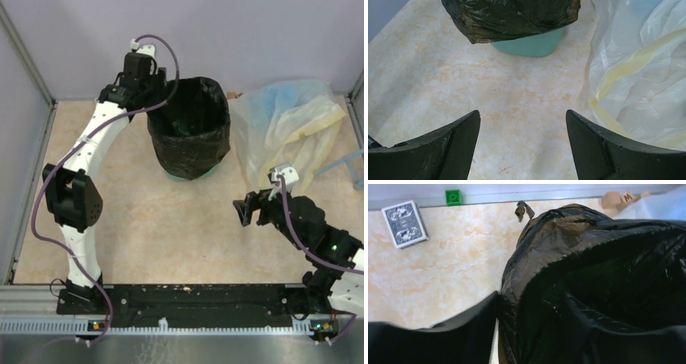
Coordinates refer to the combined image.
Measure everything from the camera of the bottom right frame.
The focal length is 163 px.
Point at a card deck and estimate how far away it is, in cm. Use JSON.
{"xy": [403, 223], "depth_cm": 34.1}
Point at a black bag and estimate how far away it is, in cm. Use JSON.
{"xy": [600, 278], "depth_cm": 15.2}
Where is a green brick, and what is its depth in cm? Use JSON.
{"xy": [453, 196], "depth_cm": 37.2}
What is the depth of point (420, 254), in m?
0.36
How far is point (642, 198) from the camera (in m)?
0.36
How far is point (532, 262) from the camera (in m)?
0.12
